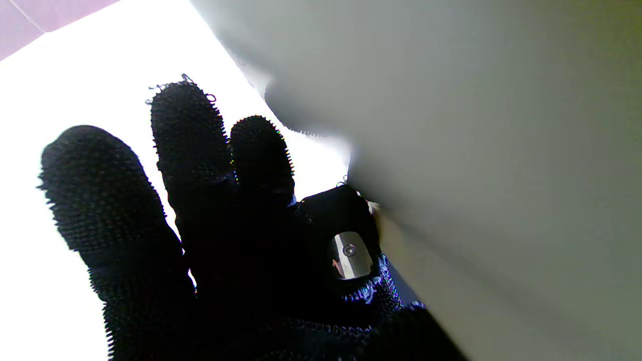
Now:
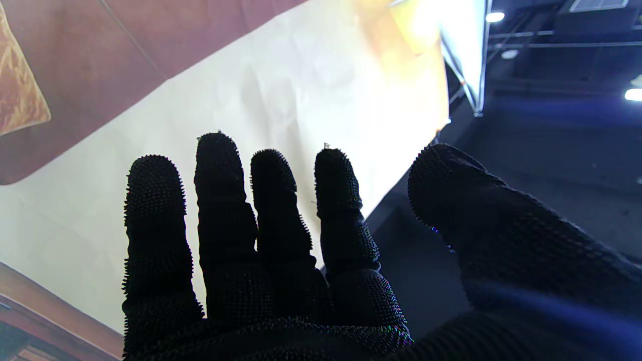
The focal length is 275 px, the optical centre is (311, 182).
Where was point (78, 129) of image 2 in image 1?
out of view
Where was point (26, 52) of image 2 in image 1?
out of view
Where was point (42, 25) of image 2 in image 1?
out of view
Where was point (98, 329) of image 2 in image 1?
out of view
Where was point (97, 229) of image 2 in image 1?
out of view
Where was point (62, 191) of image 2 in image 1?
out of view
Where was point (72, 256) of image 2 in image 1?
out of view
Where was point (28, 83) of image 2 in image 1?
out of view
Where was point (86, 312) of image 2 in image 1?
out of view
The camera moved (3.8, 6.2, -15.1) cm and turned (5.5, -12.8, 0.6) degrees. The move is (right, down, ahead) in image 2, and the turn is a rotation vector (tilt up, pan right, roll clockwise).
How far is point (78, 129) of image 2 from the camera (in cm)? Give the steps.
In image 1: out of view, so can't triangulate
Depth ≈ 61.2 cm
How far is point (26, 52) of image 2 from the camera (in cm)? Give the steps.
In image 1: out of view, so can't triangulate
Depth ≈ 51.8 cm
